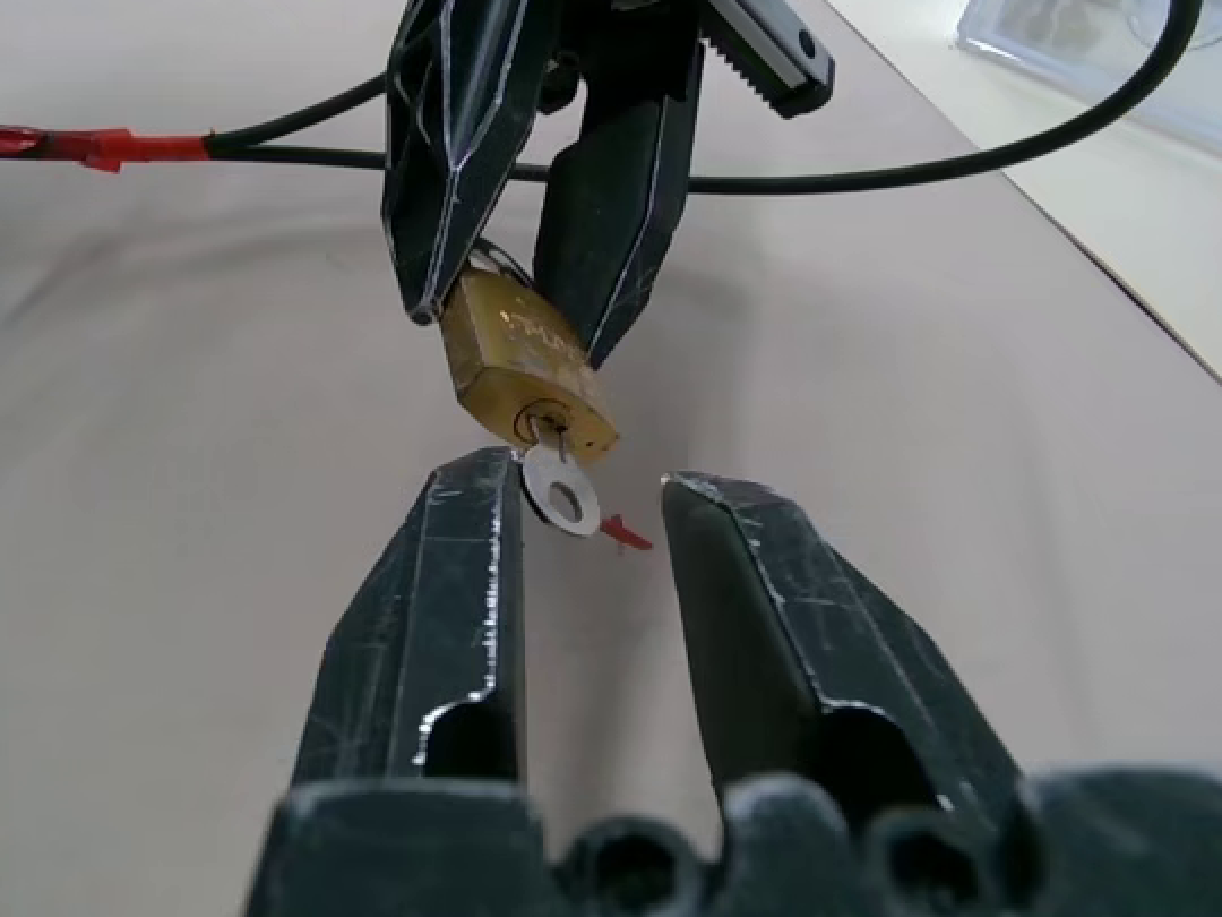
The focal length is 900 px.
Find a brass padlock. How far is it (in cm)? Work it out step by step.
Location: (526, 376)
Edges: (449, 299), (602, 452)
Size in pixels = √((602 − 449)² + (452 − 299)²) = 216 px
Real size ≈ 3.0 cm
Distance from the camera = focal length × real size ÷ size in pixels = 900 × 3.0 ÷ 216 = 12.5 cm
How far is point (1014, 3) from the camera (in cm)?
40.2
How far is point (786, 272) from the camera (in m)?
0.306
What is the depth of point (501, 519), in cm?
7.8
